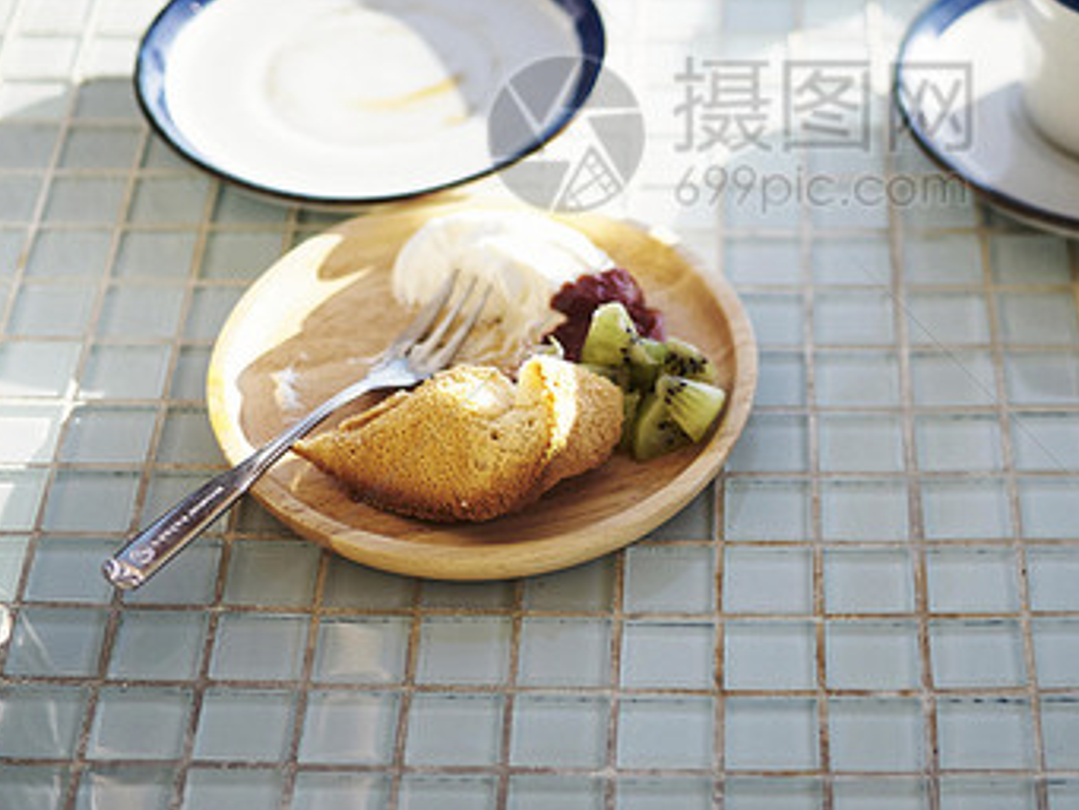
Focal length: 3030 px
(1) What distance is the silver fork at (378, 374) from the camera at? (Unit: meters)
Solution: about 0.885 metres
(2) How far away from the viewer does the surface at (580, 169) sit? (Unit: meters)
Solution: about 0.989 metres
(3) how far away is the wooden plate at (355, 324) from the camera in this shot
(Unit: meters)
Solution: about 0.919 metres
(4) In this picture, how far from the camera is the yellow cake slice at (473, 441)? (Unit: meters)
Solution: about 0.846 metres
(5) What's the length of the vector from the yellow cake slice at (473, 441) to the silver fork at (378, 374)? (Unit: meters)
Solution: about 0.052 metres
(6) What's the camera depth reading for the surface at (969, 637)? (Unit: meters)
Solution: about 0.837 metres
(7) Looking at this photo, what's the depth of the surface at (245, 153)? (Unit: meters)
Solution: about 0.988 metres
